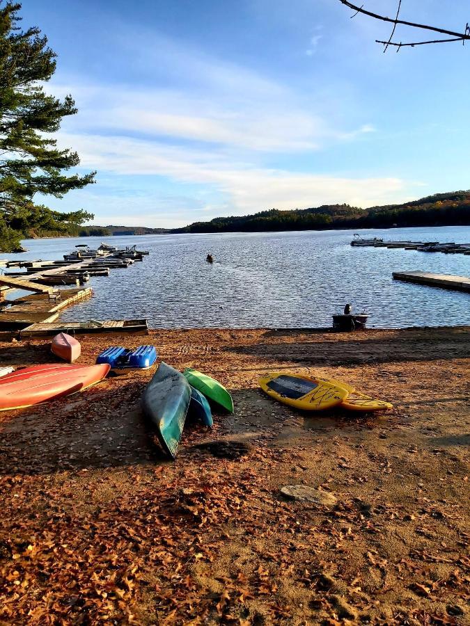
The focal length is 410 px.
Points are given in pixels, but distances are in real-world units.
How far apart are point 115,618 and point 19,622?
91cm

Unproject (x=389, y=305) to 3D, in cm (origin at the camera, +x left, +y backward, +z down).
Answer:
(-1032, -2750, -49)

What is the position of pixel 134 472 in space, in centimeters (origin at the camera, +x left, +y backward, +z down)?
(167, -683, 265)

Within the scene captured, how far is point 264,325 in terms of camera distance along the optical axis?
22.7m

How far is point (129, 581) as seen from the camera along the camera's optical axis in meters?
4.46

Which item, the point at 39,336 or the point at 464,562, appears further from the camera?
the point at 39,336

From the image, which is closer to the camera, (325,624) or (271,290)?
(325,624)

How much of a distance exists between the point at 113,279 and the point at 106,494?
42889mm

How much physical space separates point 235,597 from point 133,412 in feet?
18.2

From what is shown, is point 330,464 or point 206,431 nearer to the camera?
point 330,464

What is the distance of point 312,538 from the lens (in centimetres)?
518

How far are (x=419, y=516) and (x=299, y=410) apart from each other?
13.3 ft

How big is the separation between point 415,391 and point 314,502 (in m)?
5.90

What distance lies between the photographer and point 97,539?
5188 millimetres

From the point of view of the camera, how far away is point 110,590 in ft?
14.2

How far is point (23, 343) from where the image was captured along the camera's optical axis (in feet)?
56.2

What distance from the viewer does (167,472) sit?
22.4 feet

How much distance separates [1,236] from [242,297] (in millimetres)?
17458

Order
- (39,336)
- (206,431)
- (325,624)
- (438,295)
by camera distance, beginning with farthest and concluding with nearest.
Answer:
1. (438,295)
2. (39,336)
3. (206,431)
4. (325,624)

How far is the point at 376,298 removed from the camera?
100 ft

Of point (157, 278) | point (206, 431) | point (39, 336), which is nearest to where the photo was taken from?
point (206, 431)

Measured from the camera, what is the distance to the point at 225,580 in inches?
177

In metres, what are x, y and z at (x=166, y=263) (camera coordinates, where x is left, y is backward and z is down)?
(11.66, -70.44, -8.51)
